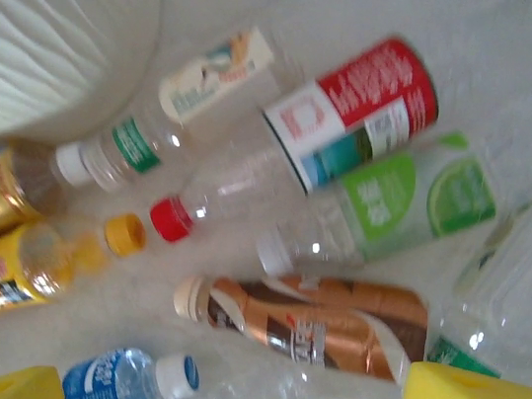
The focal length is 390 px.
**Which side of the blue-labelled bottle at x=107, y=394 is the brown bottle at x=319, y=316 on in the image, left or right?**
right

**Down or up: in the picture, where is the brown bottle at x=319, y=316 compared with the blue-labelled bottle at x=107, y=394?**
up

